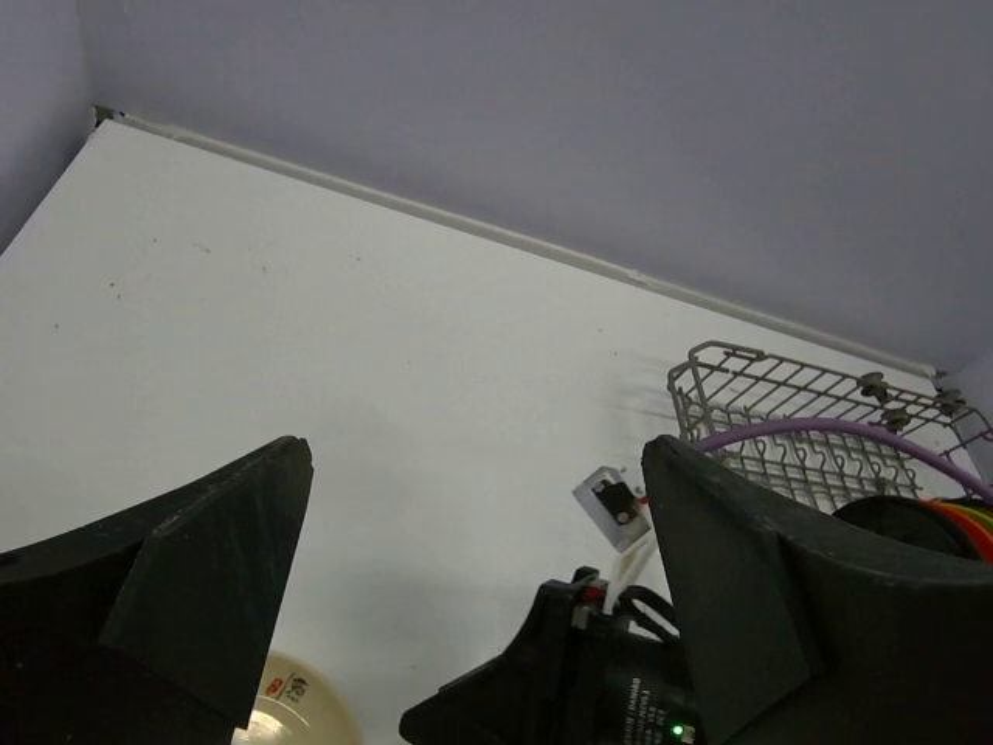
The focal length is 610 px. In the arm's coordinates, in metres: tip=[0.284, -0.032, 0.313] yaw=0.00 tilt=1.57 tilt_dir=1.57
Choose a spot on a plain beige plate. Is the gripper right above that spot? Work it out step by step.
Plain beige plate: at (298, 706)
Where the gripper would land: (318, 693)
Gap right in the picture: about -0.010 m
Gap up in the picture: about -0.008 m
Picture right, in the arm's axes = (cos(yaw), sin(yaw)) = (cos(0.00), sin(0.00)) = (1.000, 0.000)
Picture up, in the arm's axes = (-sin(yaw), cos(yaw)) = (0.000, 1.000)
Move = gap right * picture right + gap up * picture up = -0.010 * (1.000, 0.000) + (-0.008) * (0.000, 1.000) = (-0.010, -0.008) m
New position = tip + move = (0.284, -0.032) + (-0.010, -0.008) = (0.274, -0.040) m
Length of the move = sqrt((-0.010)^2 + (-0.008)^2) = 0.013 m
Lined up (within 0.02 m)? 0.013 < 0.02, so yes
